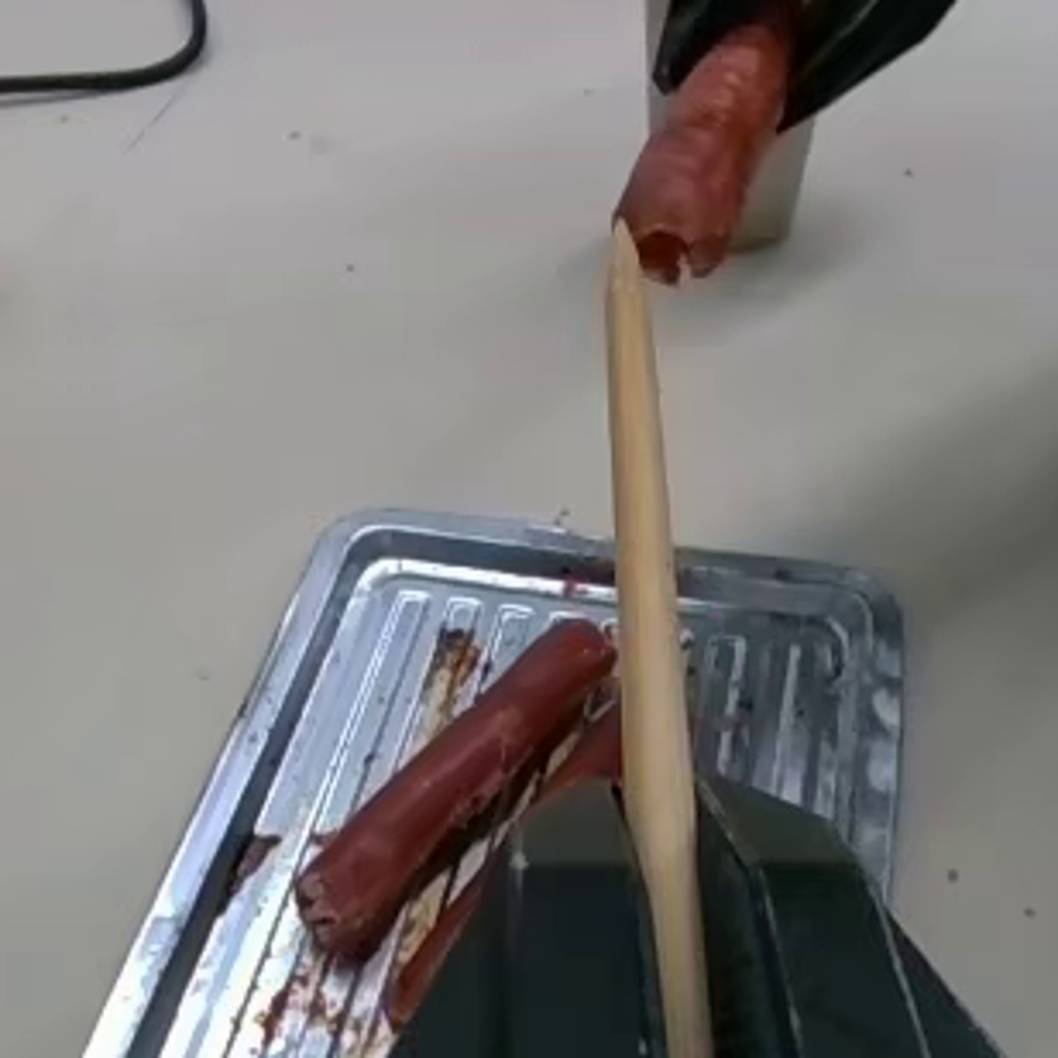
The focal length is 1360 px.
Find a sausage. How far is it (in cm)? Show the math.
Pixel: (369, 867)
Edges: (420, 752), (484, 809)
Apparent size = √((484 − 420)² + (809 − 752)²) = 86 px
Real size ≈ 1.7 cm
Depth = focal length × real size ÷ apparent size = 1360 × 1.7 ÷ 86 = 26.9 cm
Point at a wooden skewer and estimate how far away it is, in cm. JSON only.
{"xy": [650, 671], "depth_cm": 9.4}
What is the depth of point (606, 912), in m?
0.07
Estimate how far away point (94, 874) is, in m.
0.27
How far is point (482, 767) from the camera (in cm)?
26.5
